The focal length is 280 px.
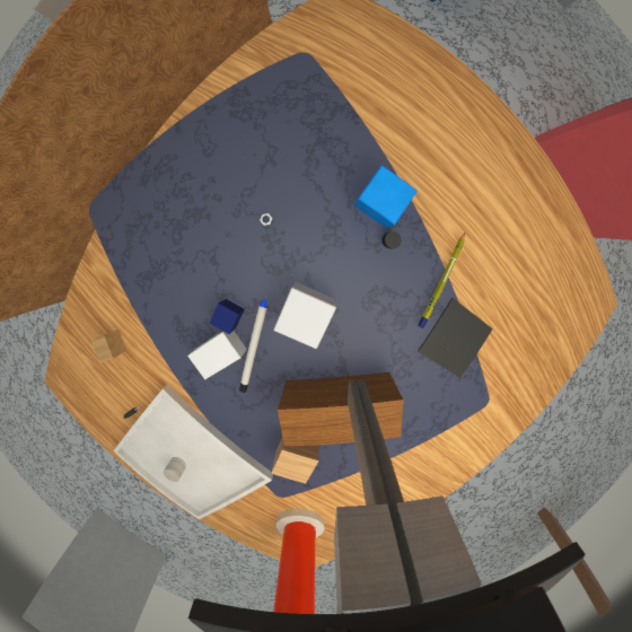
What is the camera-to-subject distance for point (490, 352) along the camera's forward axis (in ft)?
1.114

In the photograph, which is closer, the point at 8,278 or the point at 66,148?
the point at 66,148

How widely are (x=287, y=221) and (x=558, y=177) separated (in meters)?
0.418

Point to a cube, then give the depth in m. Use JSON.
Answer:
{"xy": [305, 315], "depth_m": 0.281}

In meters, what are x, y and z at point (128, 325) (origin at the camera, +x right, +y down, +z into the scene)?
(-0.274, 0.014, 0.342)

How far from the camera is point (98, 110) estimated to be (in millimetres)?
292

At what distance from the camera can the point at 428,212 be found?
29.9 cm

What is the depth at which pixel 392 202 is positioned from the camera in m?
0.256

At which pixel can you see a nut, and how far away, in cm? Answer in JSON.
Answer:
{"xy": [263, 217], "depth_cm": 30.1}

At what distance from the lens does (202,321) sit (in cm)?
33.7

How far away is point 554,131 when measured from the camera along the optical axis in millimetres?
719

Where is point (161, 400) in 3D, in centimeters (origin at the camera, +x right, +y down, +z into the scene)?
(-23.4, 12.8, 36.5)

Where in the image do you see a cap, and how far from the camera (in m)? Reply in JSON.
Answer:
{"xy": [392, 239], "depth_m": 0.291}

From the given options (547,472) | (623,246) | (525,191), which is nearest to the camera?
(525,191)

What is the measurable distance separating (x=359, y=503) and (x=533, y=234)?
1.698 feet

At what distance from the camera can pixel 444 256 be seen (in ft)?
1.020

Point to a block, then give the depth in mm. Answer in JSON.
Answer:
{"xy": [327, 409], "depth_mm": 283}

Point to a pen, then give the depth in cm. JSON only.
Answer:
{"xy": [253, 345], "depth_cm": 33.2}

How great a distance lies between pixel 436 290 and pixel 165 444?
47.5 cm

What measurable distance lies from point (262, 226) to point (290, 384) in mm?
195

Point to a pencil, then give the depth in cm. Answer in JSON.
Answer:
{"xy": [441, 282], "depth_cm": 31.1}

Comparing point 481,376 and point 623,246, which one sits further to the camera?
point 623,246

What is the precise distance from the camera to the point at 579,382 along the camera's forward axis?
119.7cm
